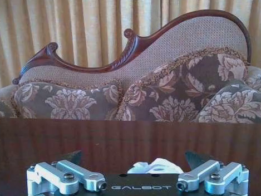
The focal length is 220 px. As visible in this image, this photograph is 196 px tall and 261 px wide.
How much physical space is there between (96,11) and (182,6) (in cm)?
76.9

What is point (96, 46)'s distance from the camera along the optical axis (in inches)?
80.71

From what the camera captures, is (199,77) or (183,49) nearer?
(199,77)

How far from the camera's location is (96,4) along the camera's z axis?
6.401ft

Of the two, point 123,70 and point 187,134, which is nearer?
point 187,134

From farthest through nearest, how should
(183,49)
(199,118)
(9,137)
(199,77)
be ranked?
(183,49) > (199,77) > (199,118) > (9,137)

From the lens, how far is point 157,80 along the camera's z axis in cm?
129.5

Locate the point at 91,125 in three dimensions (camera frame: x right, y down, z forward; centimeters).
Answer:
(-6.7, 4.9, 37.8)

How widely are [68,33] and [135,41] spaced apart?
2.769 feet

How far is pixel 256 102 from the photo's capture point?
83.5 centimetres

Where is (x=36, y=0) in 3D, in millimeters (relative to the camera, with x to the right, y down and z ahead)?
(-864, -898, 1985)

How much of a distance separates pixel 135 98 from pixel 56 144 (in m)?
0.990

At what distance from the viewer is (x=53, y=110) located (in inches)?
53.02

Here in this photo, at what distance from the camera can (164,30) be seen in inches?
58.69

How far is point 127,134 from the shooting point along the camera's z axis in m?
0.346

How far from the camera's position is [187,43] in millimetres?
1425

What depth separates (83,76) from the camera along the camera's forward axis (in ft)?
5.118

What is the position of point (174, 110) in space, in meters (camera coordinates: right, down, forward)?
(0.253, 0.069, 1.251)

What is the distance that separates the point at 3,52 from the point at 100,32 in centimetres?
102.4

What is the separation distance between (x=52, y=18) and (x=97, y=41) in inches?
18.73

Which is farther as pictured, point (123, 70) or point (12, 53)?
point (12, 53)

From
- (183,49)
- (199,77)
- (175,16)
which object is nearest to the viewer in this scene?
(199,77)

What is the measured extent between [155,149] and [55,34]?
2029 millimetres
